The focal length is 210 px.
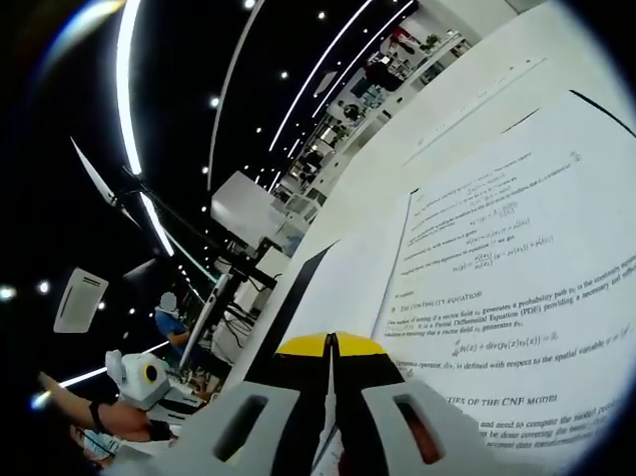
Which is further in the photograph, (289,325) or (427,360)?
(289,325)

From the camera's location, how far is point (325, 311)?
0.756 ft

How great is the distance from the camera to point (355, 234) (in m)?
0.31

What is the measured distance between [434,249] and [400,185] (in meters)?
0.17

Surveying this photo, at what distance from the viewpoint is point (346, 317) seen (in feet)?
0.60

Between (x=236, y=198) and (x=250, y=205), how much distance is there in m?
0.38

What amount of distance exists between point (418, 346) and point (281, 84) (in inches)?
196.08

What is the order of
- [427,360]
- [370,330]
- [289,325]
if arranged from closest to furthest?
[427,360]
[370,330]
[289,325]

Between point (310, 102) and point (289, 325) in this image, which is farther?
point (310, 102)

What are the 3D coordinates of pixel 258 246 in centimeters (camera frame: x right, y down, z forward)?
(-126.4, 17.8, 440.7)

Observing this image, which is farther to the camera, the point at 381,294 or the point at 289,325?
the point at 289,325

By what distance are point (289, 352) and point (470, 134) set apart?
273 millimetres

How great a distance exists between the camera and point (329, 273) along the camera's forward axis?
30.2 centimetres

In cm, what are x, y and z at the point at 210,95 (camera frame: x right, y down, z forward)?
(-163.6, -215.2, 235.2)

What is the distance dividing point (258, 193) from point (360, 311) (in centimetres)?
479.3

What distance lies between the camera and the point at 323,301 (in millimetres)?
256

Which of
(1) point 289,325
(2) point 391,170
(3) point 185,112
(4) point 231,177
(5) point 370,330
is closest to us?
(5) point 370,330

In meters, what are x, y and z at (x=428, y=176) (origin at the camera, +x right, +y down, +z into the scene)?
(0.130, -0.074, 0.220)

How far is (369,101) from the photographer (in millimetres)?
4510

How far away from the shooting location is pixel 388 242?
0.660ft

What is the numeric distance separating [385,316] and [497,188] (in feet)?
0.39

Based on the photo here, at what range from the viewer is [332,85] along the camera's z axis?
4908mm

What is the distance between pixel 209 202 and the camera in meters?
4.61
